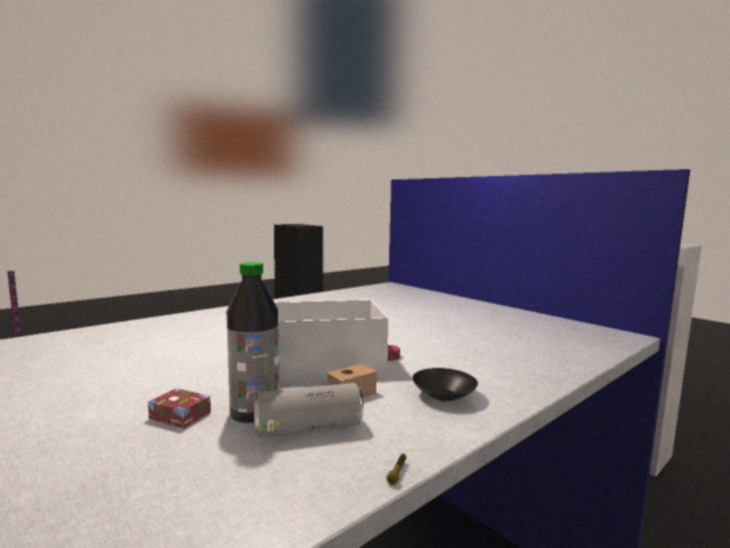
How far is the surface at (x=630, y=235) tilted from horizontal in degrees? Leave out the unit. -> 90
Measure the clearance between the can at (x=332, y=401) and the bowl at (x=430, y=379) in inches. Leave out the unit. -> 3.9
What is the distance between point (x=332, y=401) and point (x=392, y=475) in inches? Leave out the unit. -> 5.0
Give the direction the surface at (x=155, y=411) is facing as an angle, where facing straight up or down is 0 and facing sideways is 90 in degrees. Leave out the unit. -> 90
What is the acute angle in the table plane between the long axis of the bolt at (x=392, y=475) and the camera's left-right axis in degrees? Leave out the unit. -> 69
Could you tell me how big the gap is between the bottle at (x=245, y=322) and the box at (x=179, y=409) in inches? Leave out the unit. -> 1.0
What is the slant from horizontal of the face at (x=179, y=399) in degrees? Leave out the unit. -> 0
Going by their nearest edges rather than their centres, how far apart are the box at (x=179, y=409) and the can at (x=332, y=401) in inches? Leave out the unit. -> 3.0
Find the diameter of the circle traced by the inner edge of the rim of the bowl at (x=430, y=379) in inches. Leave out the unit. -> 3.7
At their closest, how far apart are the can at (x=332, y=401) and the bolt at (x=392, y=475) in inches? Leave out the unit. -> 3.0
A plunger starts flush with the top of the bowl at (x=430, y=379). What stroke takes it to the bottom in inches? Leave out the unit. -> 0.9
